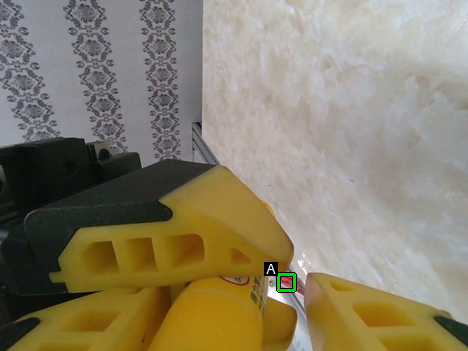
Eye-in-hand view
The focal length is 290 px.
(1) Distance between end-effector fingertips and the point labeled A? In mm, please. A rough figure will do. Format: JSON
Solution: {"value_mm": 342}
